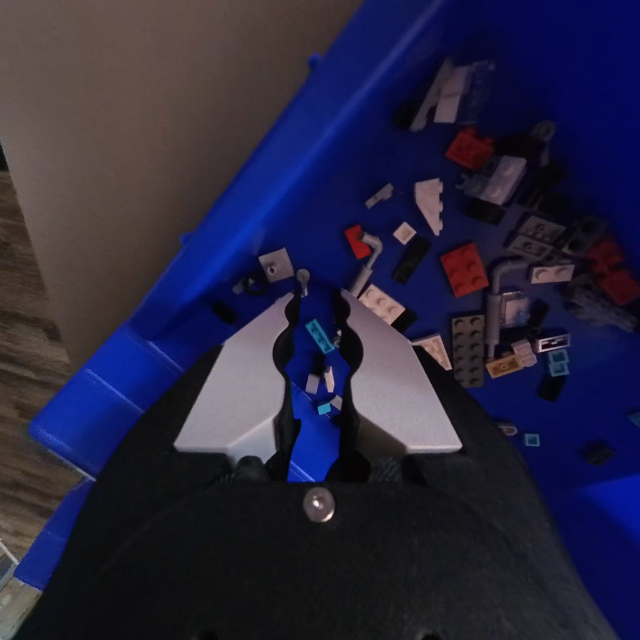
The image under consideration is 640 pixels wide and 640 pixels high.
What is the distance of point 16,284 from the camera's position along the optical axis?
4.308 ft

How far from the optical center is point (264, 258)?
0.15 m

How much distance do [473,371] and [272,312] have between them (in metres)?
0.12

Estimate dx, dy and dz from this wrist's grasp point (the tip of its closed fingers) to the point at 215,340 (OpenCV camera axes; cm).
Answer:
(-6.3, 2.7, 1.3)

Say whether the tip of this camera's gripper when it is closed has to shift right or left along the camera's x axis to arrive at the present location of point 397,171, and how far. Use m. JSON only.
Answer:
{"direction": "right", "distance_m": 0.037}

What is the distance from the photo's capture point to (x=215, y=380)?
0.08 metres

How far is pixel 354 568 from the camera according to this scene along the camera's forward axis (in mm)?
43

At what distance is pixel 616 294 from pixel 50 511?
13.320 ft

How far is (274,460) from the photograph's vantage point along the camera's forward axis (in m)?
0.14

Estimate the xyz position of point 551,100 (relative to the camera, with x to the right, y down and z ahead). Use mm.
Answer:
(84, -79, 97)

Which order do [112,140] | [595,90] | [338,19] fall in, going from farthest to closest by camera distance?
[112,140] → [338,19] → [595,90]

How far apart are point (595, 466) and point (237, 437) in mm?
236

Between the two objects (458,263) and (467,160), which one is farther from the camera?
(458,263)

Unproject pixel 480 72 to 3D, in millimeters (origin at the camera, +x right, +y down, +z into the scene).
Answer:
(59, -90, 98)

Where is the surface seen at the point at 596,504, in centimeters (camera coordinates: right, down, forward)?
(17.9, 12.0, 17.4)

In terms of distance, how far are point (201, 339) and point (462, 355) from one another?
15.2cm

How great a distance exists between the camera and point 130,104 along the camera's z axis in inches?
5.33

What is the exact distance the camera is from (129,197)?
0.16 meters

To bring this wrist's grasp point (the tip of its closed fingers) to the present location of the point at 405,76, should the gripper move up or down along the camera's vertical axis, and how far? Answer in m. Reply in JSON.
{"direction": "up", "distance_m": 0.065}

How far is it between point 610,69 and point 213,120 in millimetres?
148

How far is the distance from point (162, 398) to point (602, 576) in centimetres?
25.4

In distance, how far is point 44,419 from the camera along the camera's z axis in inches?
3.87

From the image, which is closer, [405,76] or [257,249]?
[405,76]

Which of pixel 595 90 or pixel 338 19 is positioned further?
pixel 338 19

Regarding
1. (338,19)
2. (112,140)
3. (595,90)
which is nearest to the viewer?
(595,90)

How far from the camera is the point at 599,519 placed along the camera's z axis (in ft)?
0.55

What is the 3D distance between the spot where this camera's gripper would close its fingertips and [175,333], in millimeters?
82
